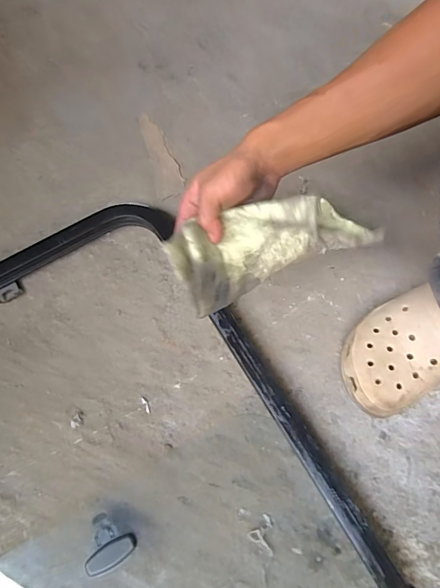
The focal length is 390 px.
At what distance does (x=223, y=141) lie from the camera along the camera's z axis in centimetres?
63.0

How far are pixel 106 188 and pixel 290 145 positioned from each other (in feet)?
1.134

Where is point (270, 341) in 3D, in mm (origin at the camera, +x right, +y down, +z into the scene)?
(64, 61, 501)

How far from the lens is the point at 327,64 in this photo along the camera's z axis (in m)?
0.678

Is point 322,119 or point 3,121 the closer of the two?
point 322,119

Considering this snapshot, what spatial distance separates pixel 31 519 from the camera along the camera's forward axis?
42.8 cm

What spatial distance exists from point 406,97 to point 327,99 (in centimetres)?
6.2

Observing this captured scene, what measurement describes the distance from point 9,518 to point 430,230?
0.642 metres

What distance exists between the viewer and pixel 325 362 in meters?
0.486

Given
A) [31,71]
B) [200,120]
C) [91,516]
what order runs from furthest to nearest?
[31,71]
[200,120]
[91,516]

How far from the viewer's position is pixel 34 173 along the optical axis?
630mm

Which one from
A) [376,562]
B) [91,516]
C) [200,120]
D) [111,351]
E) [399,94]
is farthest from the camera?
[200,120]

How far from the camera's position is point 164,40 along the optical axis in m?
0.716

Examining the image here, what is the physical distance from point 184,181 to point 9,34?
51.0 cm

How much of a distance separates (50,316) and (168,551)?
0.320 m

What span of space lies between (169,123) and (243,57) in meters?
0.194

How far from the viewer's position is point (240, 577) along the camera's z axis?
0.399 meters

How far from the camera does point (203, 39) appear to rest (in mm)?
718

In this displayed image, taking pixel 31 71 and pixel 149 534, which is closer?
pixel 149 534

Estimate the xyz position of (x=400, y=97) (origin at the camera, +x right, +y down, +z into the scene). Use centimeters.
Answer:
(14.5, -15.7, 32.1)

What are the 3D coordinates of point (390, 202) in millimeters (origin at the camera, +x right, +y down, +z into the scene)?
(247, -132, 571)

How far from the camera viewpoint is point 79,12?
2.533 feet

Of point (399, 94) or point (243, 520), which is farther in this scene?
point (243, 520)
